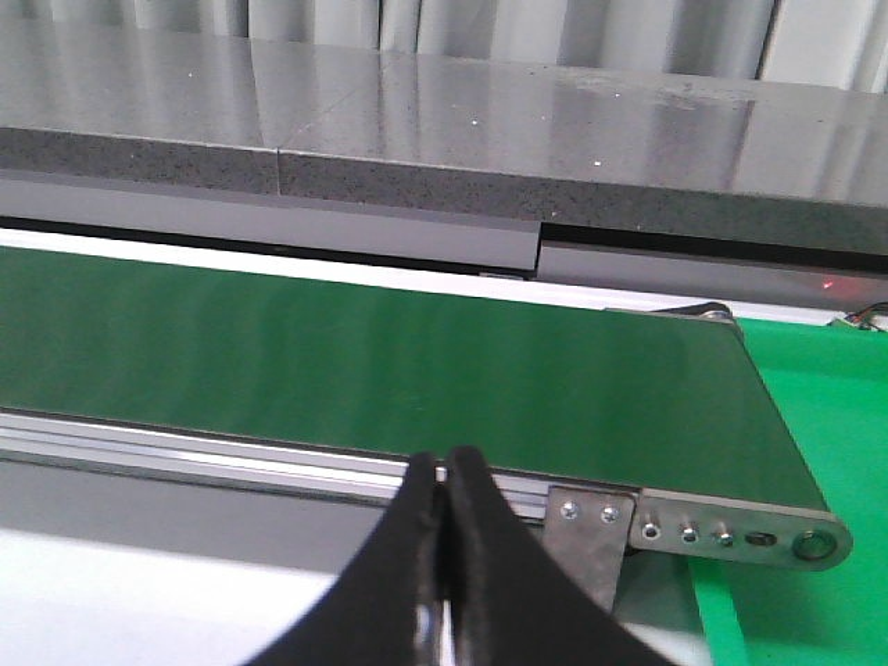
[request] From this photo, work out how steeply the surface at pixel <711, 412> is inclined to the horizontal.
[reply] about 1°
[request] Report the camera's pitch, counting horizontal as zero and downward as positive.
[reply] about 30°
